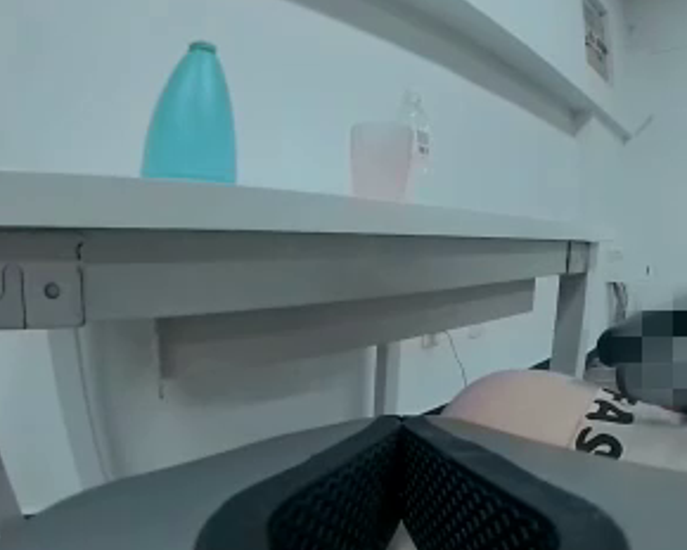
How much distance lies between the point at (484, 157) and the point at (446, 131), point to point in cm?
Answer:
22.5 centimeters
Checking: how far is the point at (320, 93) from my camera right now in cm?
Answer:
88.6 centimeters
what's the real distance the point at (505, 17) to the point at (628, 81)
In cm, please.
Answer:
169.9 centimeters
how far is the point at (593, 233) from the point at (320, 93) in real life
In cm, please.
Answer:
74.9 centimeters
